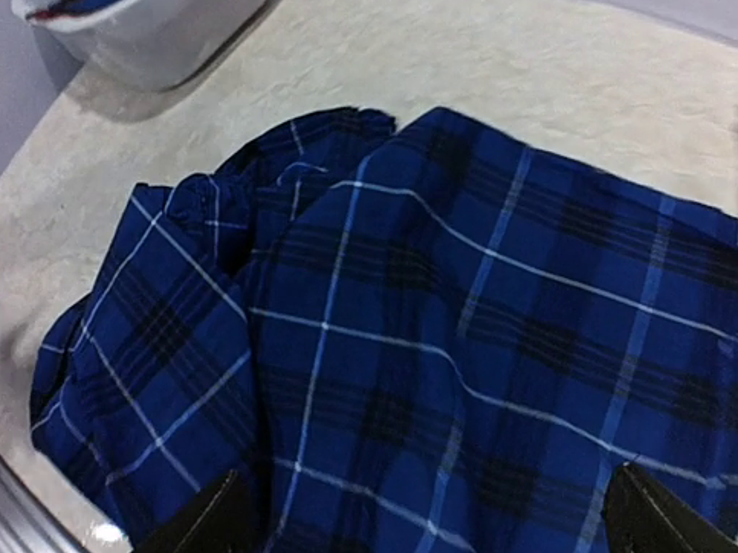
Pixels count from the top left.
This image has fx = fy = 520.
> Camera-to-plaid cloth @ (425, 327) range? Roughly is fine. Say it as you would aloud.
thirteen inches
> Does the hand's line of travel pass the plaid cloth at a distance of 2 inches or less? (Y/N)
N
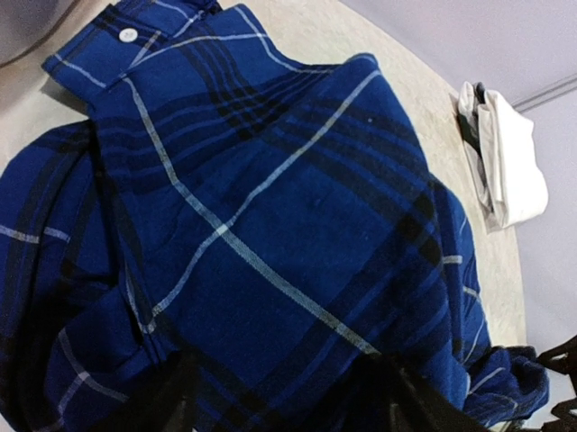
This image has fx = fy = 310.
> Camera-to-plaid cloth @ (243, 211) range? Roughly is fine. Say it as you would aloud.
four inches
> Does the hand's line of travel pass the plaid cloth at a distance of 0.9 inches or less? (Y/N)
N
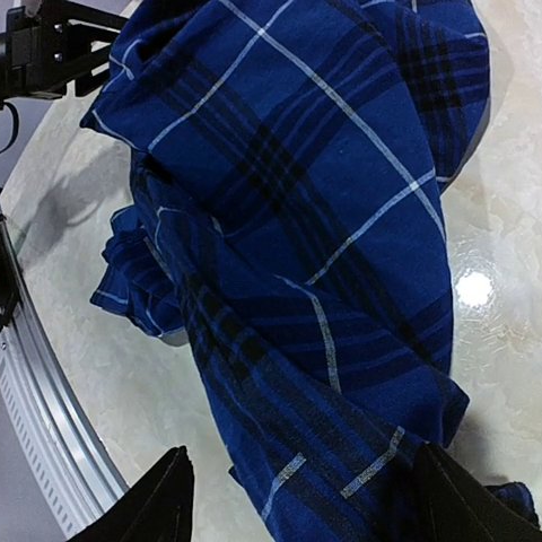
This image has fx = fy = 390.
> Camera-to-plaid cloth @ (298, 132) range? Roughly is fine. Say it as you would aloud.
seven inches
